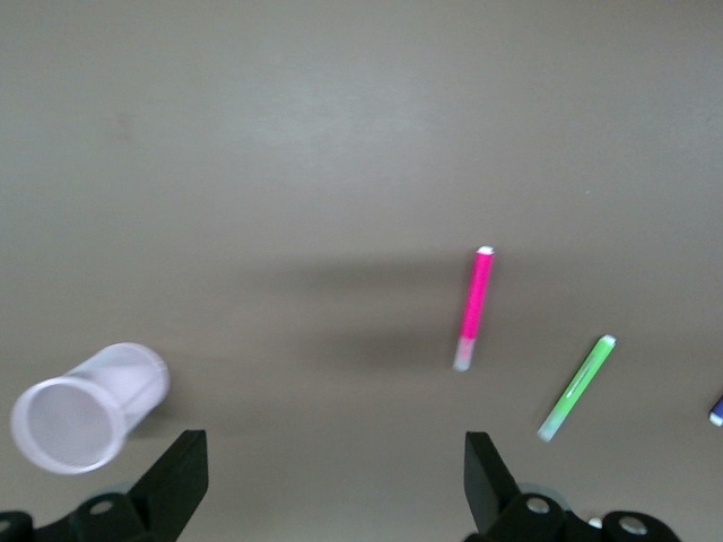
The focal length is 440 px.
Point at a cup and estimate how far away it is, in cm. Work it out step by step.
Position in the image: (71, 422)
Opposite edges: (72, 369), (117, 454)
Apparent size = sqrt((117 - 72)^2 + (454 - 369)^2) = 96 px
Actual size ≈ 8.7 cm
Depth = focal length * actual size / apparent size = 440 * 8.7 / 96 = 39.9 cm
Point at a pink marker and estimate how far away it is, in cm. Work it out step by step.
Position in the image: (486, 254)
Opposite edges: (461, 370), (486, 246)
Apparent size = sqrt((486 - 461)^2 + (370 - 246)^2) = 126 px
Actual size ≈ 13.3 cm
Depth = focal length * actual size / apparent size = 440 * 13.3 / 126 = 46.4 cm
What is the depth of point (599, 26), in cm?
40.0
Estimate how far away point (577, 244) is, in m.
0.442
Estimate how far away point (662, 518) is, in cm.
50.4
